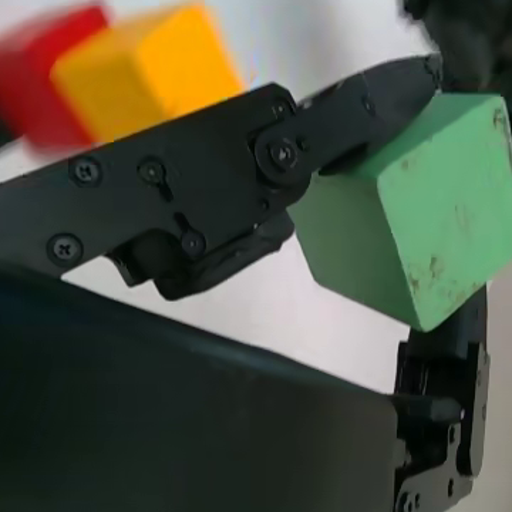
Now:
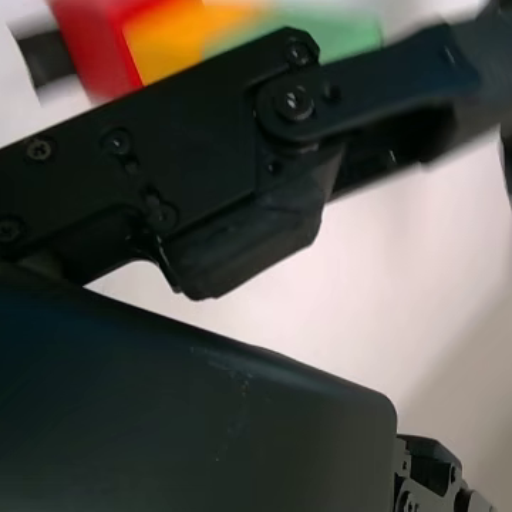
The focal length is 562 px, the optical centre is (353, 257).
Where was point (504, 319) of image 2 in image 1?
[507, 305]
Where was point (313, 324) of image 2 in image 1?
[322, 344]
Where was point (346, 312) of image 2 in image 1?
[350, 325]
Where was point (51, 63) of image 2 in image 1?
out of view
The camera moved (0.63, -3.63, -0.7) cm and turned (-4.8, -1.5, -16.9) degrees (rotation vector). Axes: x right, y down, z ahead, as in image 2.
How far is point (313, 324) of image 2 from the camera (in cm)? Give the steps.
In image 1: (322, 344)
Lens distortion: small
Corrected for the turn = (322, 344) rotated by (4.8, 1.5, 16.9) degrees = (320, 286)
Disparity in y = 286 − 324 = -38 px
Pixels from centre = 286 − 257 = 29 px
Depth = (focal length × move down − pixels from centre × move ahead) ÷ disparity = (562 × (-3.63) − 29 × (-0.7)) ÷ (-38) = (-2040.06 − (-20.3)) ÷ (-38) = -2019.76 ÷ (-38) = 53.2 cm
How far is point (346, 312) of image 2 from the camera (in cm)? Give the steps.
In image 1: (350, 325)
Lens distortion: small
Corrected for the turn = (350, 325) rotated by (4.8, 1.5, 16.9) degrees = (352, 277)
Disparity in y = 277 − 312 = -35 px
Pixels from centre = 277 − 257 = 20 px
Depth = (focal length × move down − pixels from centre × move ahead) ÷ disparity = (562 × (-3.63) − 20 × (-0.7)) ÷ (-35) = (-2040.06 − (-14)) ÷ (-35) = -2026.06 ÷ (-35) = 57.9 cm
